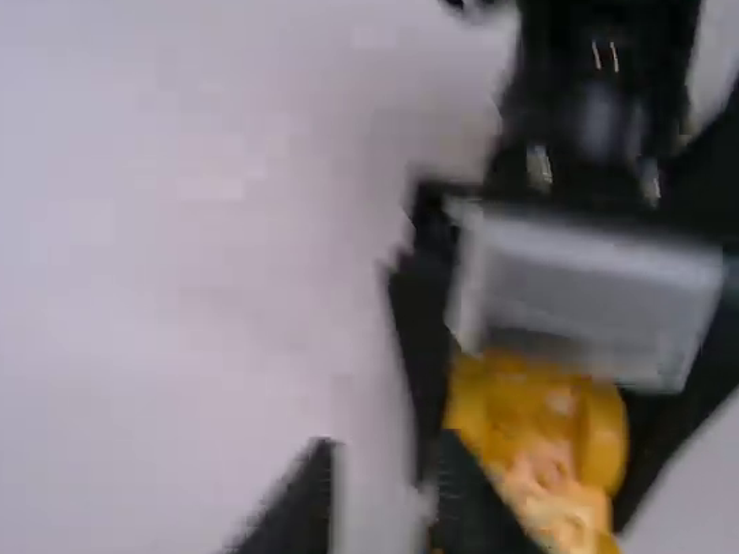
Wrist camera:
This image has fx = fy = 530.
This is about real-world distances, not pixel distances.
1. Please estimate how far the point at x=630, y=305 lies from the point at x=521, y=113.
3.4 inches
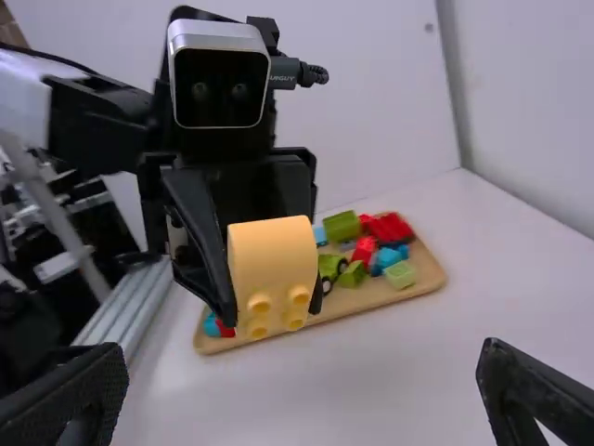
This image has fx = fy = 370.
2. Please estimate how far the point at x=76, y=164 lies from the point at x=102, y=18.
21.1 inches
